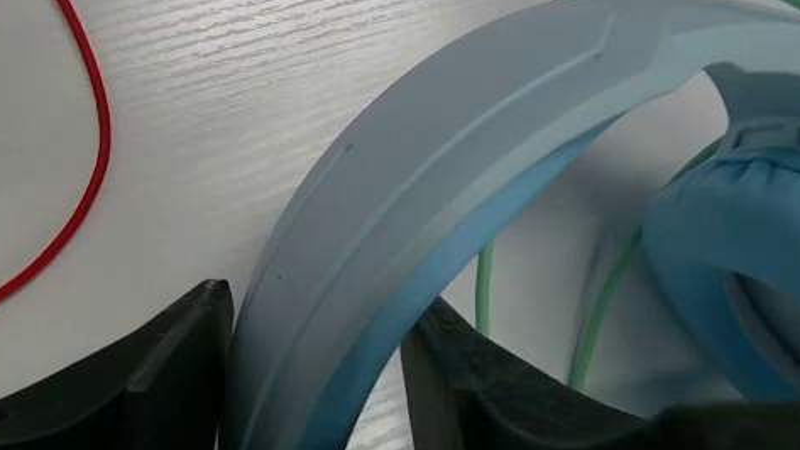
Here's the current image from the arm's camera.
Prompt: Left of the end effector or right of it, where's the padded ear cup? Answer in JSON.
Response: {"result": "right"}

Prompt: i need the depth for the padded ear cup
Use meters. Answer in JSON.
Response: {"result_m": 0.137}

